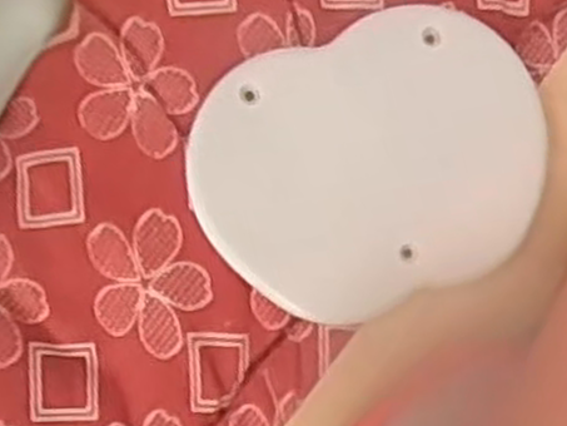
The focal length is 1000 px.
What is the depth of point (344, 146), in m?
0.294
